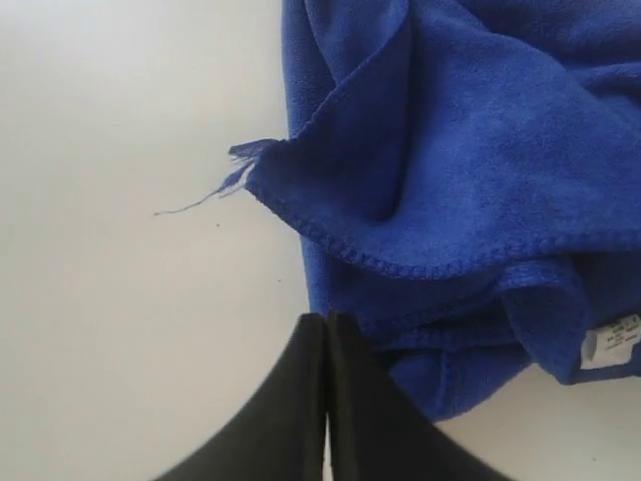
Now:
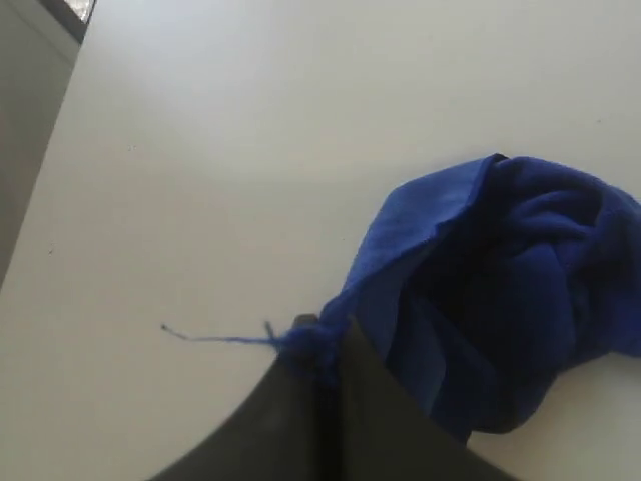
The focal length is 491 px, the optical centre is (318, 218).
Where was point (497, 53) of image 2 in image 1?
out of view
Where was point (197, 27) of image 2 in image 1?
out of view
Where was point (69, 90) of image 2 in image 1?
out of view
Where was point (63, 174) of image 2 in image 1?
out of view
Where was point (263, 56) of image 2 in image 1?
out of view
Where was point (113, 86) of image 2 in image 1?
out of view
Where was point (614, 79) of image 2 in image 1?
out of view
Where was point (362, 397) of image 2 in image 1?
on the gripper
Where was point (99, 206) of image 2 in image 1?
out of view
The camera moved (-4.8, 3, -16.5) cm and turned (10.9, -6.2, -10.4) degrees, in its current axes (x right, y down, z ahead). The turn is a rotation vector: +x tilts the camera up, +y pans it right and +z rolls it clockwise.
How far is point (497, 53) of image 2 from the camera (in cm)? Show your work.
In image 1: out of view, so can't triangulate
Depth ≈ 45.1 cm
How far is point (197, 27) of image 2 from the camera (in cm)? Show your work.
In image 1: out of view, so can't triangulate
Depth ≈ 53.4 cm
